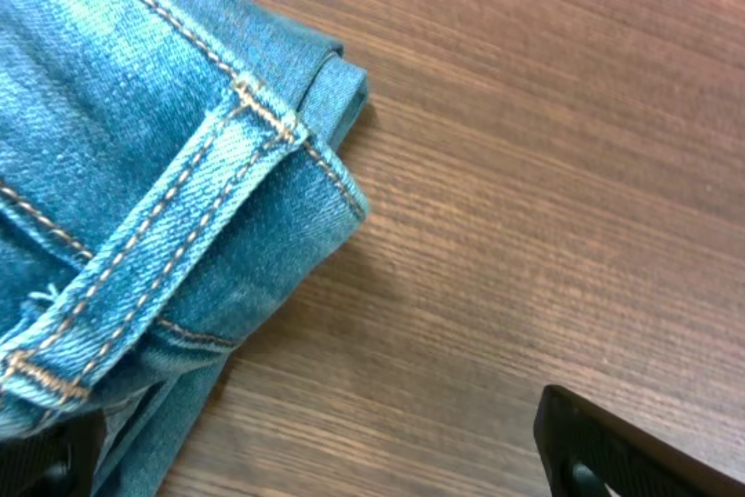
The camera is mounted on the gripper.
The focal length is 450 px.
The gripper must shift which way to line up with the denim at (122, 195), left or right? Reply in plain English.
To center on the denim at (122, 195), the arm must translate left.
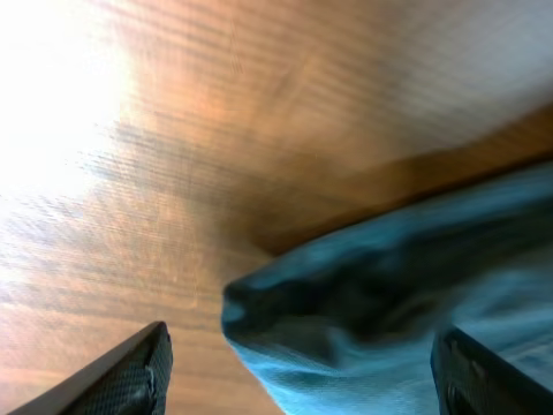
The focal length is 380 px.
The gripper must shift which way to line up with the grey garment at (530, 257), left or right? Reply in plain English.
To center on the grey garment at (530, 257), the arm must translate right.
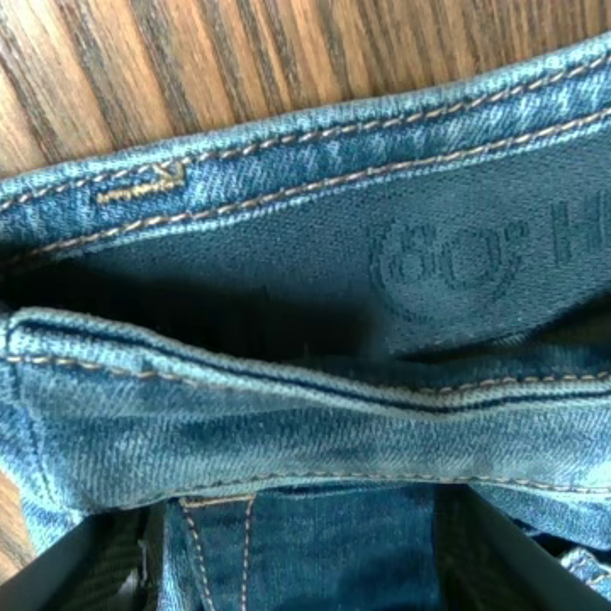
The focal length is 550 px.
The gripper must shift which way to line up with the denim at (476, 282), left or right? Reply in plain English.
To center on the denim at (476, 282), the arm must translate right.
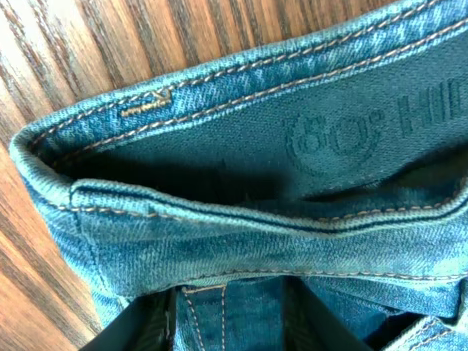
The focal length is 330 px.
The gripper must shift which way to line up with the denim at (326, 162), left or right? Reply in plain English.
To center on the denim at (326, 162), the arm must translate right.
